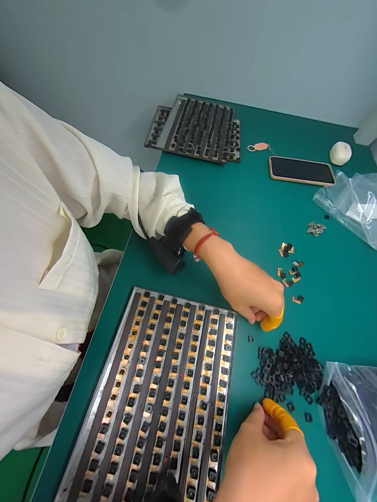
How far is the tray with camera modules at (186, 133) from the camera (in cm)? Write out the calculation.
Edges: (150, 127), (240, 148)
Actual size across the line of sight ≈ 25.7 cm
Size in pixels = √((240 - 150)² + (148 - 127)²) = 92 px
Focal length ≈ 170 px
Depth = focal length × actual size / size in pixels = 170 × 25.7 / 92 = 47.5 cm
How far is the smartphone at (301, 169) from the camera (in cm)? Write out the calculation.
Edges: (268, 166), (334, 176)
Actual size across the line of sight ≈ 16.8 cm
Size in pixels = √((334 - 268)² + (176 - 166)²) = 67 px
Depth = focal length × actual size / size in pixels = 170 × 16.8 / 67 = 42.6 cm
